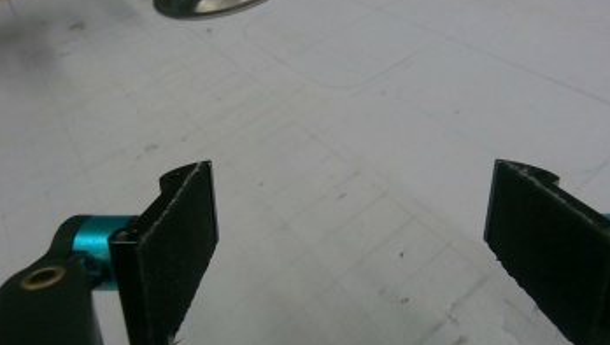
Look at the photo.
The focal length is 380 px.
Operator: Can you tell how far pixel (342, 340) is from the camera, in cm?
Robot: About 14.0 centimetres
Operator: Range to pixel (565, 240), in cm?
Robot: About 7.4 centimetres
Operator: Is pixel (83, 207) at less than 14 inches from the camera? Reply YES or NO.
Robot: YES
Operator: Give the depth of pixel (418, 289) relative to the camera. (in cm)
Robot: About 14.8 centimetres
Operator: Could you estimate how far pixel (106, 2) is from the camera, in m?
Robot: About 0.421 metres
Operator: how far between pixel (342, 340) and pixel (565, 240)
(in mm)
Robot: About 90 millimetres
